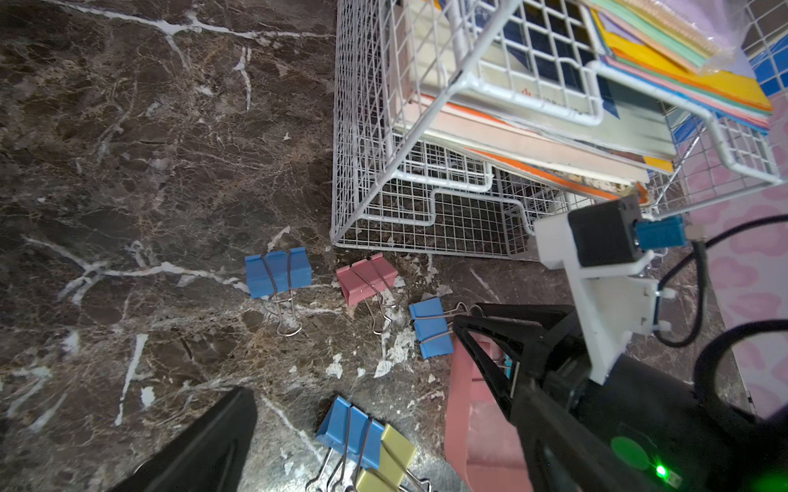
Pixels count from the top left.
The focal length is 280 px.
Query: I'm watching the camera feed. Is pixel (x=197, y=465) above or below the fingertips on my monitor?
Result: In the image, pixel (x=197, y=465) is below the fingertips.
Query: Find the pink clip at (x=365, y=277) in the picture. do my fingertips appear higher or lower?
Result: The fingertips are lower in the picture.
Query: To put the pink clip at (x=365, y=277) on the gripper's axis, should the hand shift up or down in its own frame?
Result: It's down.
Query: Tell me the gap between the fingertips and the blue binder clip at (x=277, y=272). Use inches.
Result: 6.2 inches in a straight line.
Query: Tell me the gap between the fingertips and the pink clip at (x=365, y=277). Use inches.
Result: 6.2 inches in a straight line.
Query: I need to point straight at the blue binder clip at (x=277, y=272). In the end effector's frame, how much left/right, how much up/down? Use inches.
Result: Shift 3.4 inches left and 1.2 inches down.
